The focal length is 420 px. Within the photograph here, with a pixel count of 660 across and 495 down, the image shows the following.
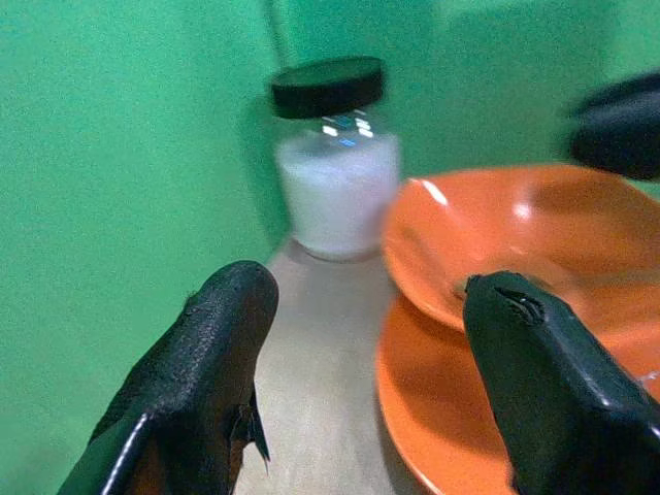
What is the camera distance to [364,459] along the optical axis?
233 millimetres

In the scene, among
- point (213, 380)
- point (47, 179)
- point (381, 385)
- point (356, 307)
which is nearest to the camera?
point (213, 380)

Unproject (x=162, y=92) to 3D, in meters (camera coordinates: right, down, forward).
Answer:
(-0.116, -0.105, 0.285)

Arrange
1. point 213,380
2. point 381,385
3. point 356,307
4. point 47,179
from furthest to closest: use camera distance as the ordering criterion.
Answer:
1. point 356,307
2. point 381,385
3. point 47,179
4. point 213,380

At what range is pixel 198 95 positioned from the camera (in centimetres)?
31.7

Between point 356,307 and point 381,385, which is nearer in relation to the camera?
point 381,385

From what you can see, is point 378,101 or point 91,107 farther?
point 378,101

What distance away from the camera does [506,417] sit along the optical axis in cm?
7.8

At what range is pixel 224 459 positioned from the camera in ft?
0.229

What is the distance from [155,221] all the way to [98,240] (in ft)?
0.142

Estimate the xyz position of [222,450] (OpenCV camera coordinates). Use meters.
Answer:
(-0.018, 0.034, 0.069)

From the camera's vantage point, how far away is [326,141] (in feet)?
1.115

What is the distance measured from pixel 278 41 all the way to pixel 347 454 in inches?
14.17

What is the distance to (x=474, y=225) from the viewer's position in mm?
349

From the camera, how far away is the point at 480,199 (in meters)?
0.352

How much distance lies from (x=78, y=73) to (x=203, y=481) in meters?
0.244

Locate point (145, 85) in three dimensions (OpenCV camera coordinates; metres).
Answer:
(-0.122, -0.105, 0.273)

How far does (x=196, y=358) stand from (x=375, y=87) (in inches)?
12.04

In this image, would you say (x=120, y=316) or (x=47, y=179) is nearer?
(x=47, y=179)

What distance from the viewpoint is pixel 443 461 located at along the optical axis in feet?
0.697

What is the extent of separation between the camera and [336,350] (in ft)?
0.977

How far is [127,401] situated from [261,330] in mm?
36

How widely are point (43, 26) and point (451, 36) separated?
301 millimetres
